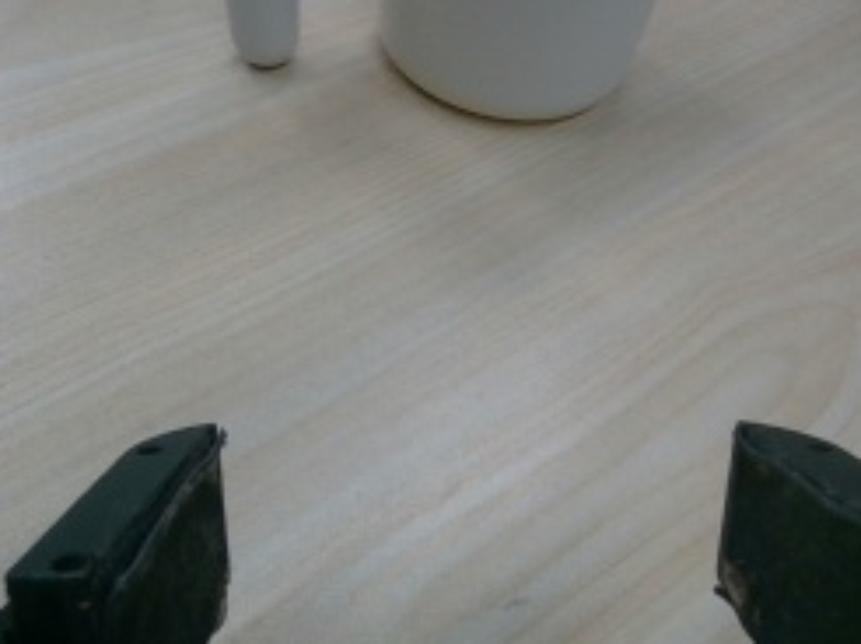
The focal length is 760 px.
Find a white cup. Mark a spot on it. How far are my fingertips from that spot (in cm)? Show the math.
Where the fingertips would meet: at (481, 467), depth ≈ 11.4 cm
White cup: at (516, 50), depth ≈ 18.1 cm
Forward = object depth - fingertip depth = 18.1 - 11.4 = 6.7 cm
Right of the fingertips ≈ 1.4 cm
Down from the fingertips ≈ -9.5 cm
Straight-line distance = √(forward² + right² + down²) = √(6.7² + 1.4² + (-9.5)²) = 11.7 cm
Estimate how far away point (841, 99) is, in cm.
22.2
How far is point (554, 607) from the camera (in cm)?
12.9
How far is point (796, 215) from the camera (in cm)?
19.1
